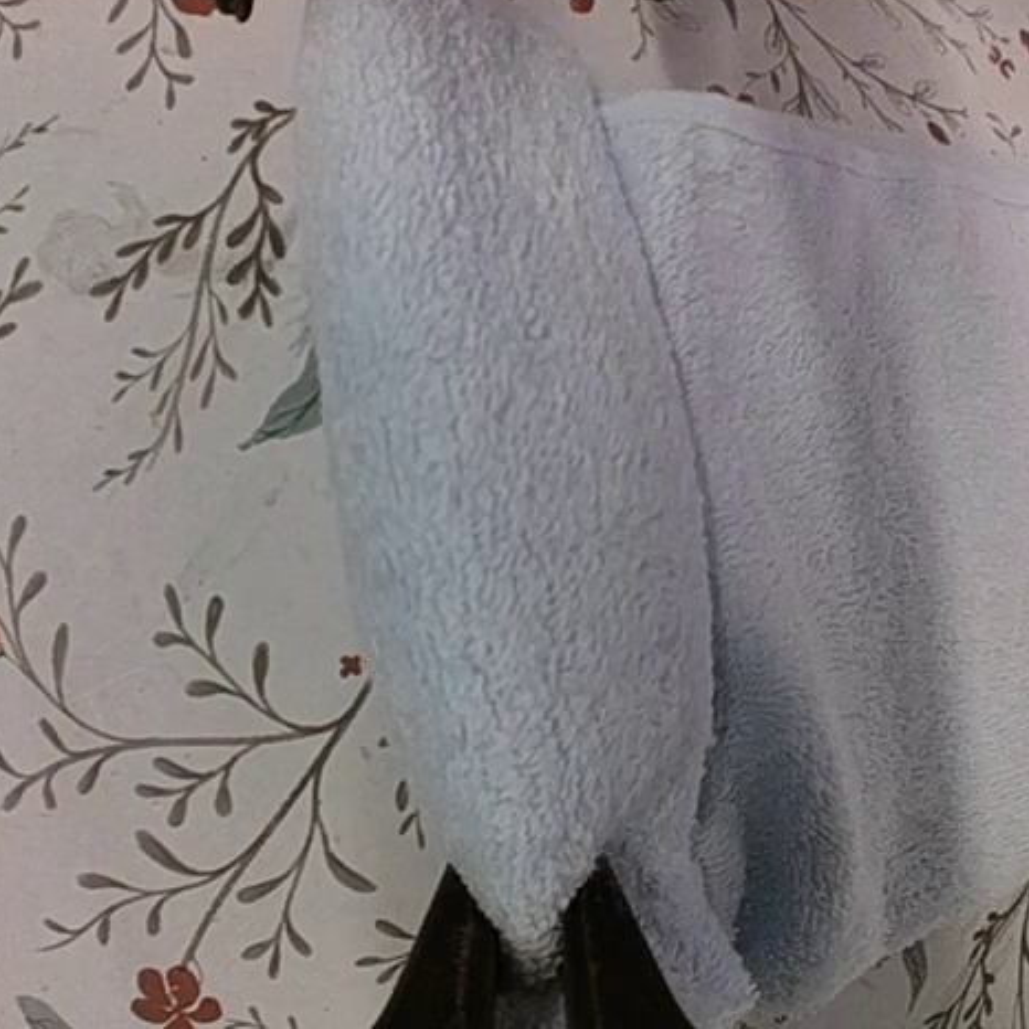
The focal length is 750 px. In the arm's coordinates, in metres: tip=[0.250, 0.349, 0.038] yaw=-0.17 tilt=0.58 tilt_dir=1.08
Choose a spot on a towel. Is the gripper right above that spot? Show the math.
Towel: pixel (773, 482)
Where the gripper would land: (530, 878)
Offset right in the image ≈ 0.053 m
Offset up in the image ≈ 0.058 m
Image right, in the arm's axes = (cos(yaw), sin(yaw)) = (cos(-0.17), sin(-0.17)) = (0.986, -0.169)
Image up, in the arm's axes = (-sin(yaw), cos(yaw)) = (0.169, 0.986)
Move = offset right × image right + offset up × image up = 0.053 × (0.986, -0.169) + 0.058 × (0.169, 0.986) = (0.062, 0.048) m
New position = tip + move = (0.250, 0.349) + (0.062, 0.048) = (0.312, 0.397) m
Distance to move = √(0.062² + 0.048²) = 0.078 m
Lined up (within 0.02 m)? 0.078 ≥ 0.02, so no
